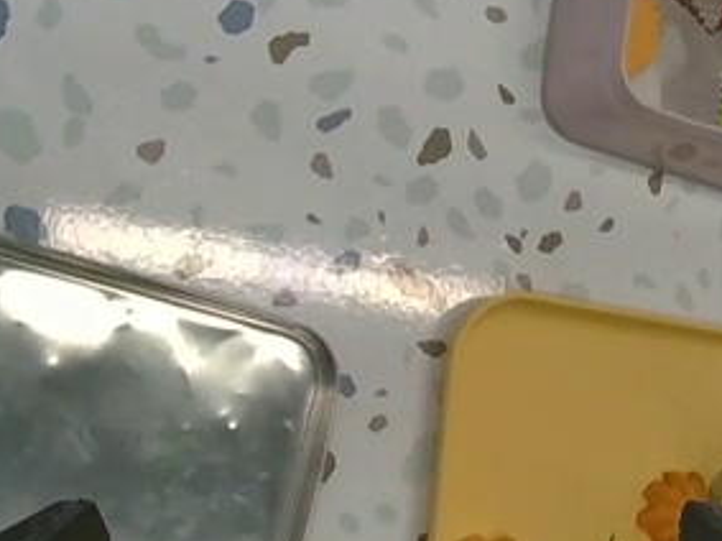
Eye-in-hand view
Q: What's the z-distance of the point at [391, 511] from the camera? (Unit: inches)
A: I'd estimate 15.8 inches.
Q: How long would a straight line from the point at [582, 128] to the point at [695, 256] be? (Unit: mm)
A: 92 millimeters
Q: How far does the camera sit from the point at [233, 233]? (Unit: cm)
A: It's roughly 38.9 centimeters from the lens.
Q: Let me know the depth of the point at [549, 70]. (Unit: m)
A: 0.442 meters or so.
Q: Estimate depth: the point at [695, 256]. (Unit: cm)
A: Estimated at 47.3 centimeters.
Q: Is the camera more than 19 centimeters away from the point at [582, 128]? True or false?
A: true
